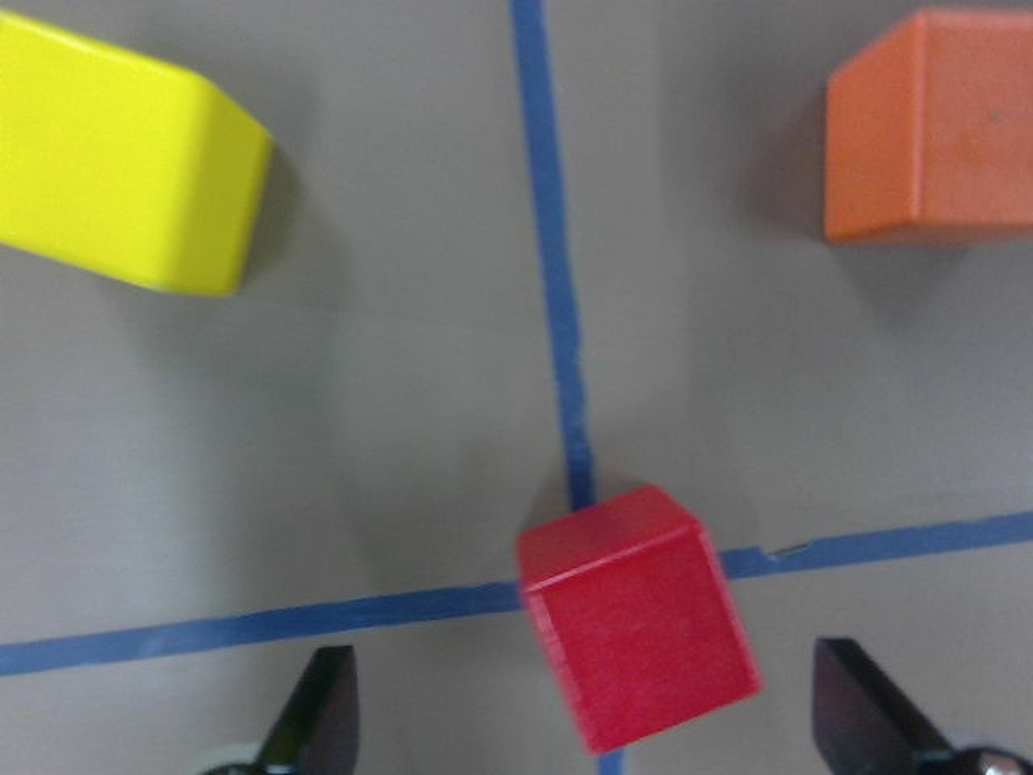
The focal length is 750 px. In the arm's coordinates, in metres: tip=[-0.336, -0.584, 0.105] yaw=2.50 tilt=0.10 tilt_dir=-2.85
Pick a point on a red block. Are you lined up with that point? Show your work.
Red block: pixel (630, 604)
Going straight down, the gripper lands at: (560, 601)
Error right in the image: about 0.018 m
Error up in the image: about -0.001 m
Image right, in the arm's axes = (cos(yaw), sin(yaw)) = (cos(2.50), sin(2.50)) = (-0.801, 0.598)
Image up, in the arm's axes = (-sin(yaw), cos(yaw)) = (-0.598, -0.801)
Move = error right * image right + error up * image up = 0.018 * (-0.801, 0.598) + (-0.001) * (-0.598, -0.801) = (-0.014, 0.012) m
Target = tip + move = (-0.336, -0.584) + (-0.014, 0.012) = (-0.350, -0.572) m
Length of the move = sqrt((-0.014)^2 + 0.012^2) = 0.018 m
Lined up (within 0.02 m)? 0.018 < 0.02, so yes
